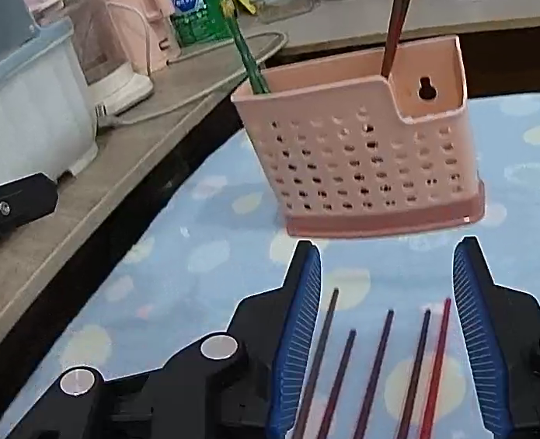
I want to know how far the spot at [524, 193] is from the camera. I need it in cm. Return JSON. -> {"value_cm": 37.7}
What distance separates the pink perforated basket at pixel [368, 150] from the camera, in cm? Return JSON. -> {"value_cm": 36.5}
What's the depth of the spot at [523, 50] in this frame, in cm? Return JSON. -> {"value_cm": 70.6}
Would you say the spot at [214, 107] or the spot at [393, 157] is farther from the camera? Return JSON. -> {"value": "spot at [214, 107]"}
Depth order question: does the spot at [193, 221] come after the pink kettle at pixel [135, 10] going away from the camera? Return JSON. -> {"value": false}
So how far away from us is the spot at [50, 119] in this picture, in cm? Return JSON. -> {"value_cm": 54.5}
